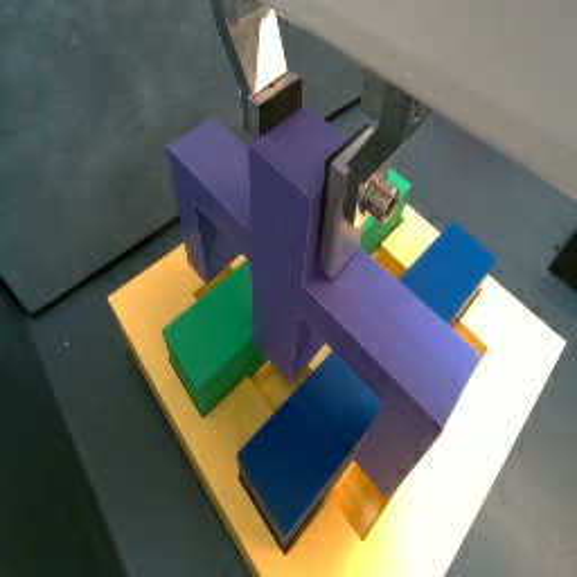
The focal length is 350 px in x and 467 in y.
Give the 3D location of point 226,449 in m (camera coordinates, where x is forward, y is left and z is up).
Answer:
(0.202, 0.032, -0.068)

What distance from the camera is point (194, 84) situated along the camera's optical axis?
35.4 centimetres

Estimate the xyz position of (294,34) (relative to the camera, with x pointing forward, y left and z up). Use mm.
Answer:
(412, -15, 226)

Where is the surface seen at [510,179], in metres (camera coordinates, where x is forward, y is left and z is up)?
(0.417, -0.273, 0.100)

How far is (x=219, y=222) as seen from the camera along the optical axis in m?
0.17

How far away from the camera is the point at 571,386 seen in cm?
29.0

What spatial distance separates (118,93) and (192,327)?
21.2cm

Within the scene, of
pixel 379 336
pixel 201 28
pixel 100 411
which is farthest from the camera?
pixel 201 28

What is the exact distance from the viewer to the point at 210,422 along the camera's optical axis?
20.9cm

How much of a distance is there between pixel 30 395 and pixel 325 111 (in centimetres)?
37.7

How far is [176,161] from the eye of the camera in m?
0.18

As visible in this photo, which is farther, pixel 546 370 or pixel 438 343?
pixel 546 370

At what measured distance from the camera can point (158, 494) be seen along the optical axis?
9.34 inches

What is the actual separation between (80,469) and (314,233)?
0.704 feet

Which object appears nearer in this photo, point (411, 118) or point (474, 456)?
point (411, 118)

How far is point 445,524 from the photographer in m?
0.19

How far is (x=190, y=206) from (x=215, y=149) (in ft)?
0.09

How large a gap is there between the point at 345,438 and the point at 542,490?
0.580 ft

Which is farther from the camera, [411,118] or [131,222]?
[131,222]

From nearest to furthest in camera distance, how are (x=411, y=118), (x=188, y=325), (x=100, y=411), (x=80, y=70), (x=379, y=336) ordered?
(x=411, y=118) → (x=379, y=336) → (x=188, y=325) → (x=100, y=411) → (x=80, y=70)

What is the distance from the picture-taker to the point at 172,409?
21.2 centimetres

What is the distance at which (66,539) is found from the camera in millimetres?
187

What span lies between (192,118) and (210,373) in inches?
9.31
